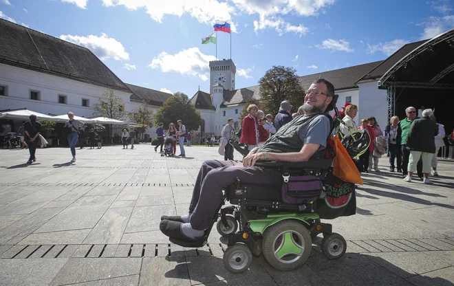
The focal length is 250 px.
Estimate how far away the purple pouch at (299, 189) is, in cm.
202.1
